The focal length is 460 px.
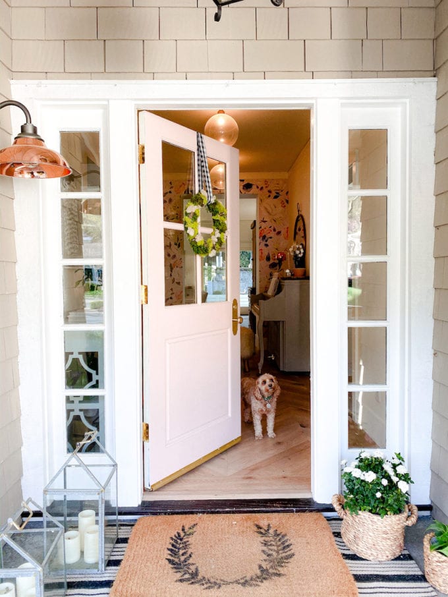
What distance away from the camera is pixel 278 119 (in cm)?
478

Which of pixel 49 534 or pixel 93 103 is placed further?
pixel 93 103

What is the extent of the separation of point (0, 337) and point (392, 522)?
6.67 feet

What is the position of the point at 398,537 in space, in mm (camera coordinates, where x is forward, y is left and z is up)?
(2088, -788, -1080)

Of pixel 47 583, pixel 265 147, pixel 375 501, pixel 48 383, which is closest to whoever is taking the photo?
pixel 47 583

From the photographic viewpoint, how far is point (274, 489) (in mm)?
2664

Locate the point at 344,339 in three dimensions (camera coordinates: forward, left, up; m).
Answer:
(2.57, -0.67, -0.23)

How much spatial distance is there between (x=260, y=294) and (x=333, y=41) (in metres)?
4.22

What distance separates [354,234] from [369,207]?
173mm

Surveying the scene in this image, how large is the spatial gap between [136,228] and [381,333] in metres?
1.48

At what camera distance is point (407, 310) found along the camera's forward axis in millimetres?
2502

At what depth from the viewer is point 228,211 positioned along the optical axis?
125 inches

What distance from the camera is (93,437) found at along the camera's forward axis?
6.97 feet

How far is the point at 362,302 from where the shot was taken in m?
2.58

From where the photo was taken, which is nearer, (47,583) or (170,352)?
(47,583)

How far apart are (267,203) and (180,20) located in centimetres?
502

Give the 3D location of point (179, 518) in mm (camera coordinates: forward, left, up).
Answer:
(2418, 233, -1154)

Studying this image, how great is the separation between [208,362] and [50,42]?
6.65 feet

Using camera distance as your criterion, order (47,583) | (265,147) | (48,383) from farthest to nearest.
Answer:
(265,147) → (48,383) → (47,583)

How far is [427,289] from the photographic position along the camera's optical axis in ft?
8.15

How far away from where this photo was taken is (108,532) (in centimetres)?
213

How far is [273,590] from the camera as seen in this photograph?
6.12ft

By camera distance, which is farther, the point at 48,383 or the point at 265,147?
the point at 265,147
